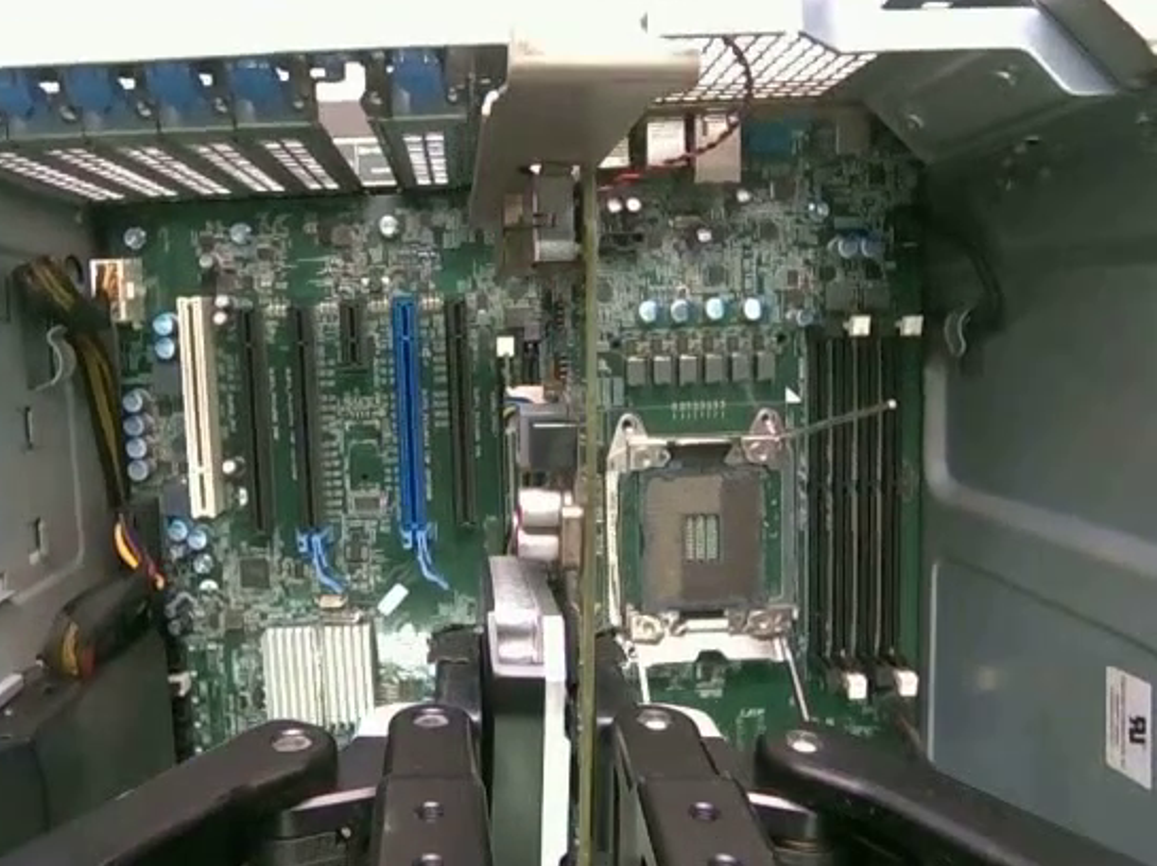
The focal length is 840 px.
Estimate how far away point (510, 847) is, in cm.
12.0
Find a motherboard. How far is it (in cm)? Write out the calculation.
Pixel: (357, 421)
Edge pixels: (129, 457), (917, 419)
Size in pixels = sqrt((917 - 129)^2 + (457 - 419)^2) = 789 px
Physical size ≈ 31.3 cm
Distance = focal length * physical size / size in pixels = 840 * 31.3 / 789 = 33.3 cm
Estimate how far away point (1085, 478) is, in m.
0.247
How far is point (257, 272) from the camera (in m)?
0.327
